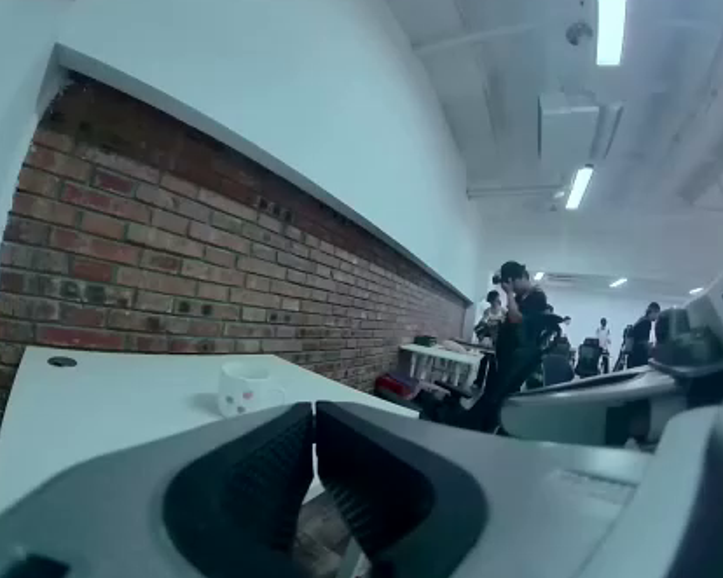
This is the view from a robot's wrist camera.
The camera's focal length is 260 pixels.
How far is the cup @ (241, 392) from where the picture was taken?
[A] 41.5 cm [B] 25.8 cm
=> [A]
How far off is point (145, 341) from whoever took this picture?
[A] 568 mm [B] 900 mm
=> [A]
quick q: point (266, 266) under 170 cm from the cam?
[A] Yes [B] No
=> [A]
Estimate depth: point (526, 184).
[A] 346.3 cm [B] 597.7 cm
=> [A]
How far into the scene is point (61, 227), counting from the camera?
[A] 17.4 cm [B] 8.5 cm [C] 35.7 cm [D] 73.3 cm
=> [C]
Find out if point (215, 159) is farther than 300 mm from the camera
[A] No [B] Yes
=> [B]
